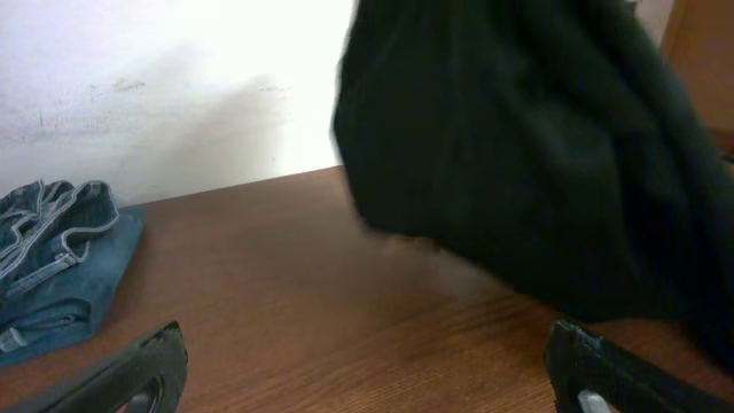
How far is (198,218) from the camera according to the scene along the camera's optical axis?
515 millimetres

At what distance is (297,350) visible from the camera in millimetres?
314

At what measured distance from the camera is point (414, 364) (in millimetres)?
298

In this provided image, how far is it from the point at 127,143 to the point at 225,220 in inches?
7.07

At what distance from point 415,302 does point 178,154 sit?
41.7cm

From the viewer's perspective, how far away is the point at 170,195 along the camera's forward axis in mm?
572

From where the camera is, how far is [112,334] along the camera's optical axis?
333 millimetres

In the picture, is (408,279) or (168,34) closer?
(408,279)

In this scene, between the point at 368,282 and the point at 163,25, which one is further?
the point at 163,25

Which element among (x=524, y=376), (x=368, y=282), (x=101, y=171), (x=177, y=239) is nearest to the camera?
(x=524, y=376)

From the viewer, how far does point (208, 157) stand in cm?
57.2

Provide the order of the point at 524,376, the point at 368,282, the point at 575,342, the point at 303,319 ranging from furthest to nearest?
the point at 368,282 > the point at 303,319 > the point at 524,376 > the point at 575,342

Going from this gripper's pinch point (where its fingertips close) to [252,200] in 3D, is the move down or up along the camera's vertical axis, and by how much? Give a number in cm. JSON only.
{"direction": "up", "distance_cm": 4.4}

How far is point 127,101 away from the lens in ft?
1.635

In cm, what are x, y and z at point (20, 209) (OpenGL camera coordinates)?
(-36.7, -0.2, -38.9)

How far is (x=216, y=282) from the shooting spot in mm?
395

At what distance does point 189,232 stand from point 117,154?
0.164 meters

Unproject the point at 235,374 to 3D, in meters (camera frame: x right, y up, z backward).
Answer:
(-0.105, -0.133, -0.294)

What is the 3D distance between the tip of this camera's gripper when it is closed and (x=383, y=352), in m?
0.232

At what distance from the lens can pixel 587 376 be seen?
7.8 centimetres

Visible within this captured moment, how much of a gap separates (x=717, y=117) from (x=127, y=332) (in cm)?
113.5

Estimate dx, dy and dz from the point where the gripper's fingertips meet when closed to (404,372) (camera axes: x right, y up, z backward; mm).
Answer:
(30, -96, -197)

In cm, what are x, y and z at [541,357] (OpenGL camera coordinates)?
(14.2, -12.2, -30.0)

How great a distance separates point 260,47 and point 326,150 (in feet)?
0.630

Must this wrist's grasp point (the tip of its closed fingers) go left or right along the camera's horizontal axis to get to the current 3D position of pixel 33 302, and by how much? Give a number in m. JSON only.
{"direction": "left", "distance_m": 0.280}

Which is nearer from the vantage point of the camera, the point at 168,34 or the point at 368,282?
the point at 368,282

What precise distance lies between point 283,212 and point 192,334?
22.2cm
